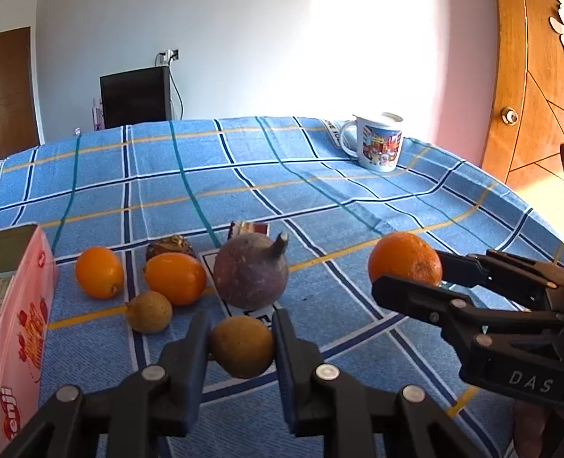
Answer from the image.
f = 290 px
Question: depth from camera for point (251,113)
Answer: 140.8 cm

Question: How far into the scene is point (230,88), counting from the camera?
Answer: 139.5 cm

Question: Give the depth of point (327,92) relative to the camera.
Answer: 118.0 cm

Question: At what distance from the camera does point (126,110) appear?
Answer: 161.5 cm

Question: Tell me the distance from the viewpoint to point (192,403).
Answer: 6.7 cm

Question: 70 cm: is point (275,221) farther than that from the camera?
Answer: no

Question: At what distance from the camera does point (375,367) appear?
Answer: 15.2 cm

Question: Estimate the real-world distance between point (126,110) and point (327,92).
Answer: 132.2 cm

